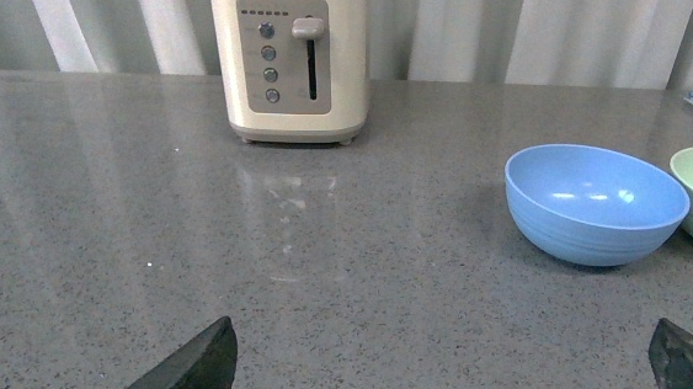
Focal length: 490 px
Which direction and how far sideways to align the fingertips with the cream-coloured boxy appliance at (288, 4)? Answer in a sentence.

The horizontal offset in the image from the tool tip to the cream-coloured boxy appliance at (288, 4) is 105 mm to the left.

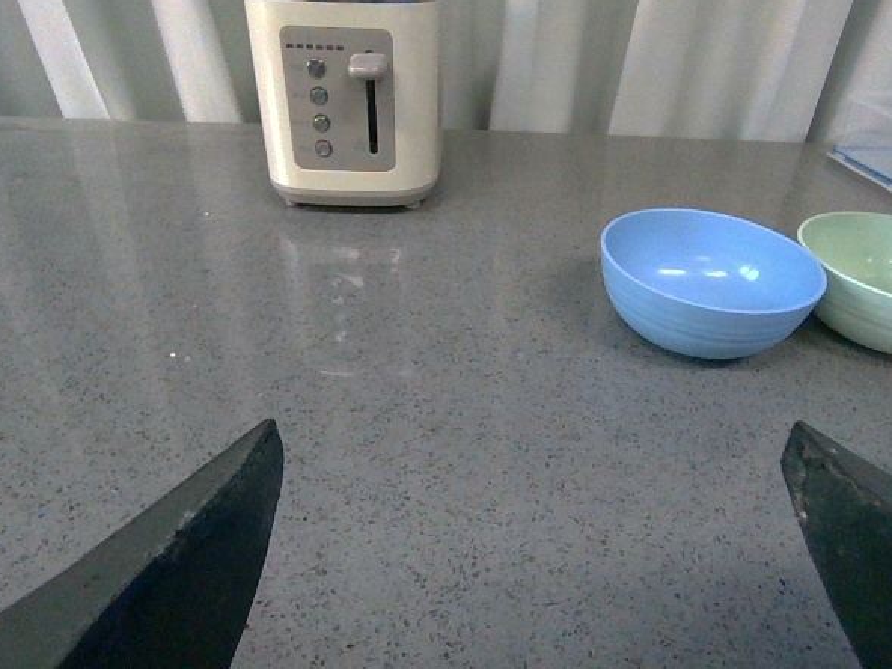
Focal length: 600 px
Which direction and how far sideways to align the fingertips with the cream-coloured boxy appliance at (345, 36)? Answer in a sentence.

The horizontal offset in the image from the tool tip to the cream-coloured boxy appliance at (345, 36) is 102 mm to the left.

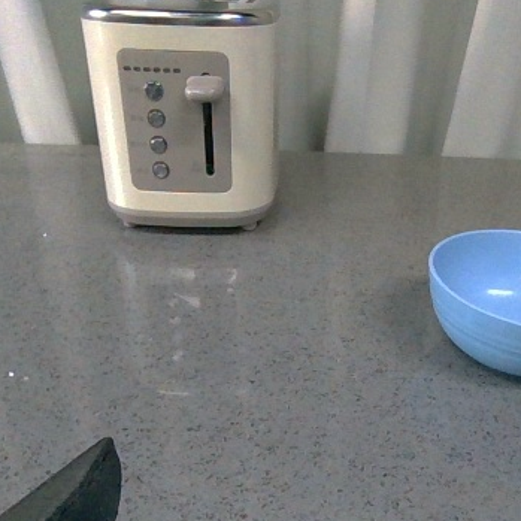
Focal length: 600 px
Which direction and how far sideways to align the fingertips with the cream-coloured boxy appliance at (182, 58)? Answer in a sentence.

The horizontal offset in the image from the tool tip to the cream-coloured boxy appliance at (182, 58) is 102 mm to the left.

